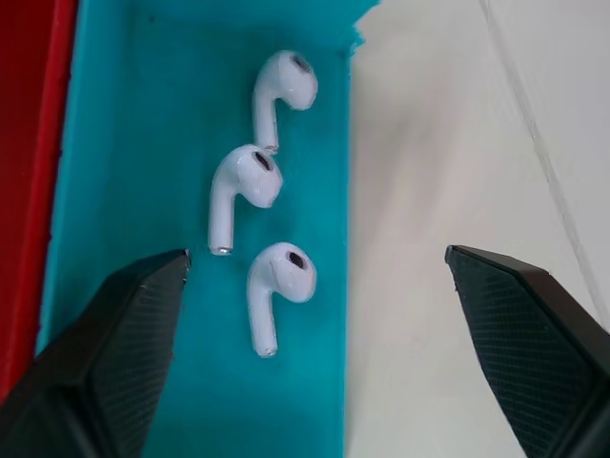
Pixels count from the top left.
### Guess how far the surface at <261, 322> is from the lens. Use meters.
about 0.120 meters

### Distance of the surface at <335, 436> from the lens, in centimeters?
about 12.9 centimeters

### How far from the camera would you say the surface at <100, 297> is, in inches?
about 2.7 inches

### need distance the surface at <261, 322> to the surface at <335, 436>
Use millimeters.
about 50 millimeters

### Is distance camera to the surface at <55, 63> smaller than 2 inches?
no

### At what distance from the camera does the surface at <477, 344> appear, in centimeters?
about 8.6 centimeters

